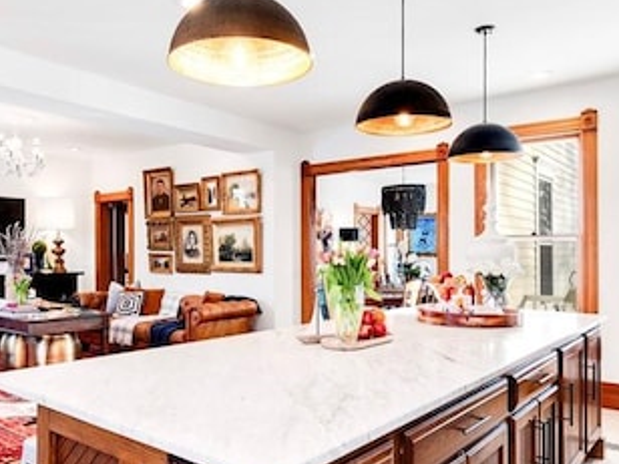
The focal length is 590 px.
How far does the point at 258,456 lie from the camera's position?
1108mm

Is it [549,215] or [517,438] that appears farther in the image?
[549,215]

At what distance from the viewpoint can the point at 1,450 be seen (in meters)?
3.54

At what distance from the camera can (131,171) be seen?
899 cm

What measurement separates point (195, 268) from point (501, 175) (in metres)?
4.13

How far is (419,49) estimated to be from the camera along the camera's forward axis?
4.43m

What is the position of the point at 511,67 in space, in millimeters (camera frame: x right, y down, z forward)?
(1588, -1292, 4883)

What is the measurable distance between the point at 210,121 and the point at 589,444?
4.44 meters

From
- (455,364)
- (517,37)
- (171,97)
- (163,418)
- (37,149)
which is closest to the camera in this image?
(163,418)

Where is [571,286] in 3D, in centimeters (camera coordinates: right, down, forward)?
(237, 51, 548)

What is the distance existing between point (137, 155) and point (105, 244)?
1.69m

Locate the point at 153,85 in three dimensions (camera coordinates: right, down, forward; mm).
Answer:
(-1400, -1291, 5239)

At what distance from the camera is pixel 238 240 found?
24.5 feet

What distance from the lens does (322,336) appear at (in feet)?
8.42

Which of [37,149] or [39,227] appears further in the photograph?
[39,227]

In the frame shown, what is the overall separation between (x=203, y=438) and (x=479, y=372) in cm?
107

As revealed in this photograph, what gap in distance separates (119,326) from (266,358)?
17.6 ft

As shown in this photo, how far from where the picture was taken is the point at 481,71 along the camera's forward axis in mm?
4975

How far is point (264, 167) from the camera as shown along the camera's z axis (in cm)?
717

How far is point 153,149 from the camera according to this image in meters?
8.62

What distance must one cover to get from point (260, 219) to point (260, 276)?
2.27ft

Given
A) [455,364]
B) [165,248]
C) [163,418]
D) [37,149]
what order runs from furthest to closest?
[165,248], [37,149], [455,364], [163,418]
